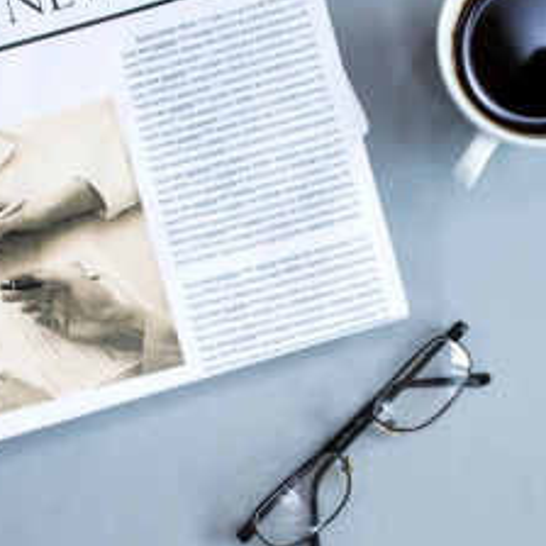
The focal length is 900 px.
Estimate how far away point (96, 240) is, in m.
0.394
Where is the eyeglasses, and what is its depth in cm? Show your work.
Location: (337, 466)
Opposite edges: (242, 542), (466, 330)
Apparent span = sqrt((466 - 242)^2 + (542 - 330)^2) = 308 px
Actual span ≈ 13.7 cm
Distance from the camera = focal length * actual span / apparent span = 900 * 13.7 / 308 = 40.0 cm
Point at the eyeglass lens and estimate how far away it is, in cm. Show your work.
Location: (305, 503)
Opposite edges: (266, 542), (347, 464)
Apparent span = sqrt((347 - 266)^2 + (542 - 464)^2) = 112 px
Actual span ≈ 5.0 cm
Distance from the camera = focal length * actual span / apparent span = 900 * 5.0 / 112 = 40.2 cm
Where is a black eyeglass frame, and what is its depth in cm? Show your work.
Location: (354, 435)
Opposite edges: (264, 542), (466, 325)
Apparent span = sqrt((466 - 264)^2 + (542 - 325)^2) = 296 px
Actual span ≈ 13.1 cm
Distance from the camera = focal length * actual span / apparent span = 900 * 13.1 / 296 = 39.8 cm
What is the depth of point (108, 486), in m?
0.409
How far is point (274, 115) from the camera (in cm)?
38.9
